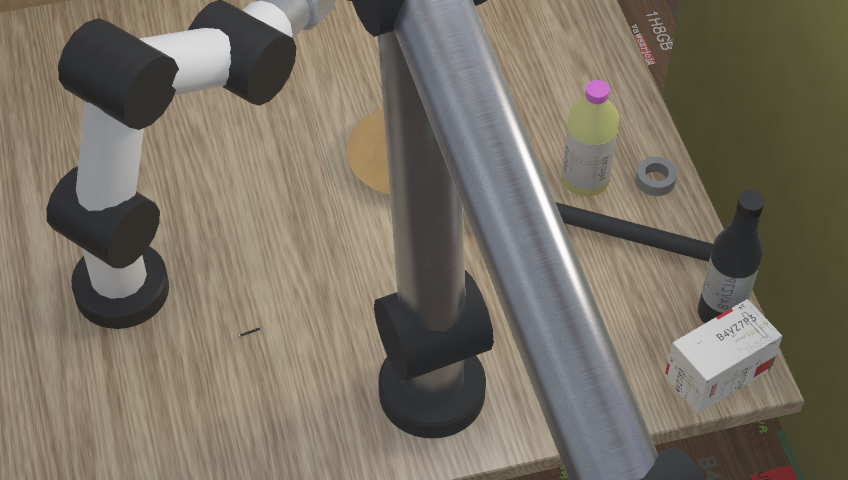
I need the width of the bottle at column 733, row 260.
0.06 m
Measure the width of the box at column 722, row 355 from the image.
0.09 m
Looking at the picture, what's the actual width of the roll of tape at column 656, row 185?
0.05 m
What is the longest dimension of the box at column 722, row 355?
0.14 m
